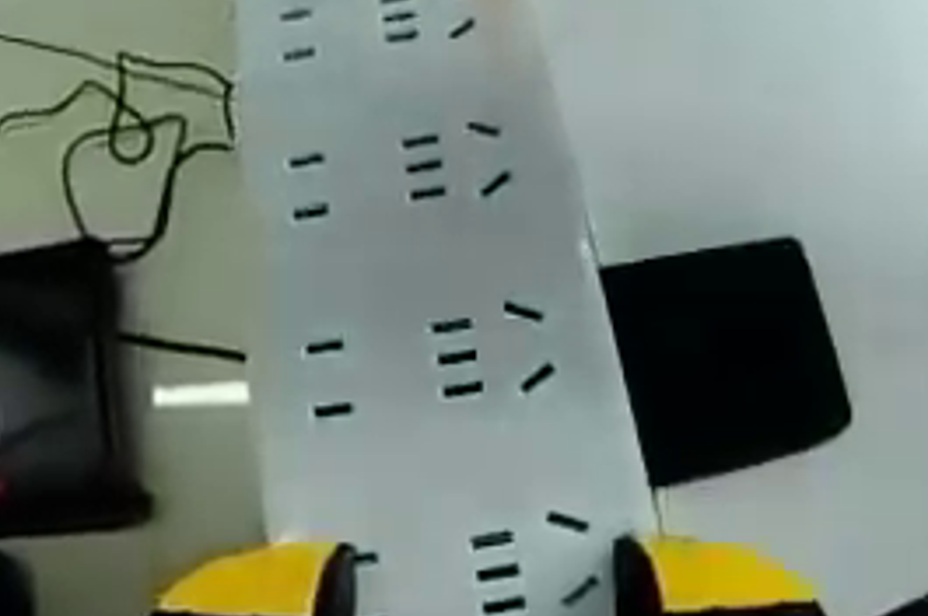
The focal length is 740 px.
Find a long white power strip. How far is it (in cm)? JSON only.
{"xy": [439, 407], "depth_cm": 13.5}
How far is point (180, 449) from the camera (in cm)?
83.1
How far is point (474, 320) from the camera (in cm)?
14.3
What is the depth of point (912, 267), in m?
0.172
